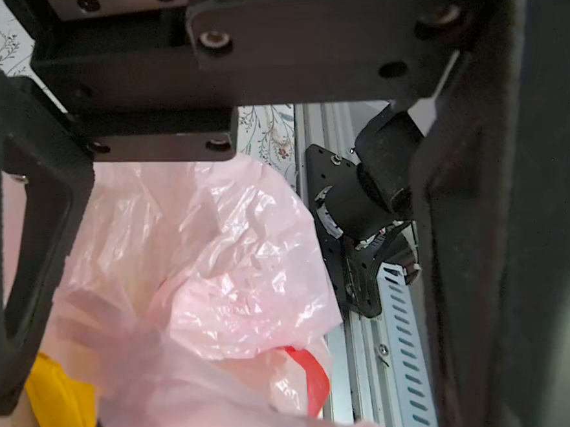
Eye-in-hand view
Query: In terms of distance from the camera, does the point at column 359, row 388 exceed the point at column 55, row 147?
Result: Yes
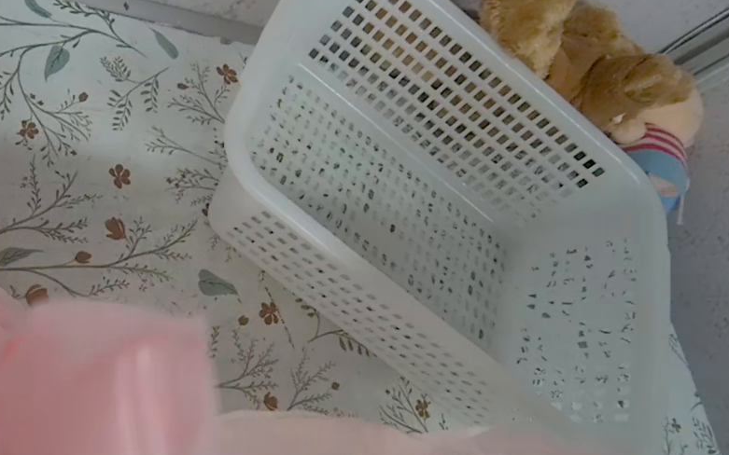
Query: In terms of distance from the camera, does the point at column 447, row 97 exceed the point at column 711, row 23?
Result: No
